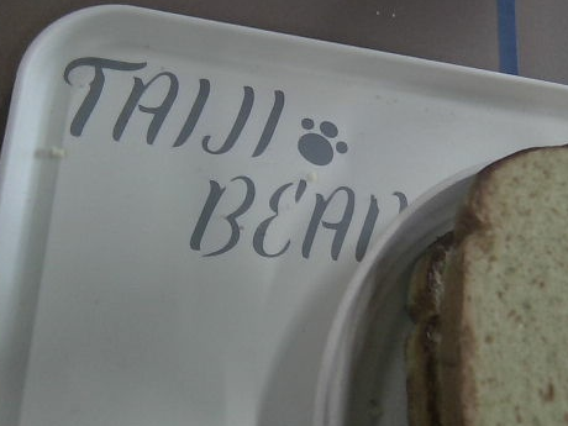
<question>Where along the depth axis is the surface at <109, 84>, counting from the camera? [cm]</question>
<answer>21.0</answer>
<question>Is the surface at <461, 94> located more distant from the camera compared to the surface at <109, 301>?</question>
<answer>Yep</answer>
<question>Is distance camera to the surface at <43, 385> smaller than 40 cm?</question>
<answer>Yep</answer>
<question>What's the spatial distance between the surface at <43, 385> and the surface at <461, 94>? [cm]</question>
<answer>19.4</answer>
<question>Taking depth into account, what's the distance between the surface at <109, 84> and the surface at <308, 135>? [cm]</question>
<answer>7.5</answer>
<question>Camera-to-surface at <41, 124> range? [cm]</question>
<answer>20.0</answer>
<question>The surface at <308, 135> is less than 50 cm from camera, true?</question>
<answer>Yep</answer>
